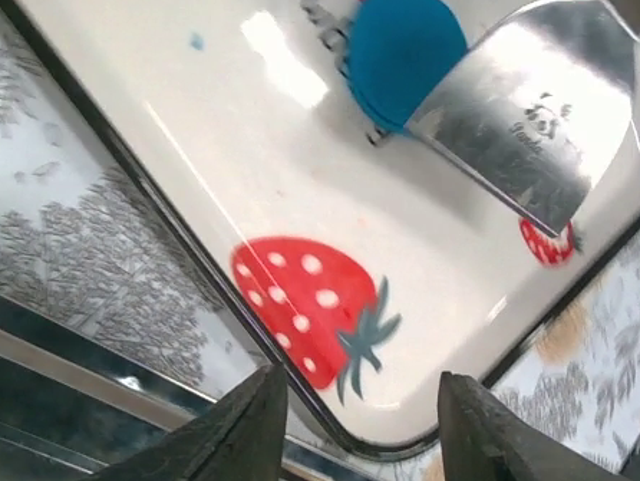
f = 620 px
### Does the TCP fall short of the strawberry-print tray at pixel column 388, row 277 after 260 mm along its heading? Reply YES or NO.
NO.

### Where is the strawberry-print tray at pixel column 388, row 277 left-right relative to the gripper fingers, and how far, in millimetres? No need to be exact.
Maybe 9 mm to the right.

